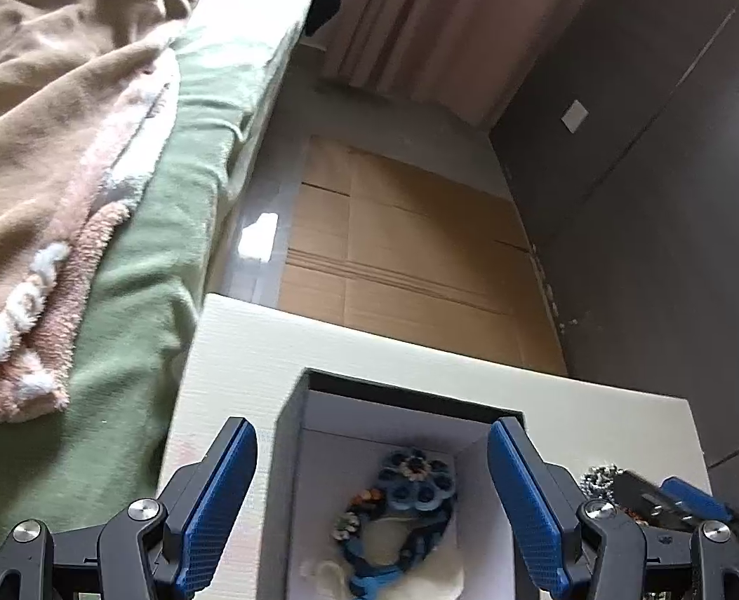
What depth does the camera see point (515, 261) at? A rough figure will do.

116 cm from the camera.

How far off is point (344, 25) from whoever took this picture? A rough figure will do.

Point (344, 25) sits about 120 cm away.

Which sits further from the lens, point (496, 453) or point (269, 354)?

point (269, 354)

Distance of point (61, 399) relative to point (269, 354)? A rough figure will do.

Somewhere around 11 cm.

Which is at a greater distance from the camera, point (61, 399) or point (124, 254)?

It's point (124, 254).

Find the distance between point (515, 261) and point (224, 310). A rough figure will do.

About 106 cm, straight-line.

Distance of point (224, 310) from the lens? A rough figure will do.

Roughly 23 cm from the viewpoint.

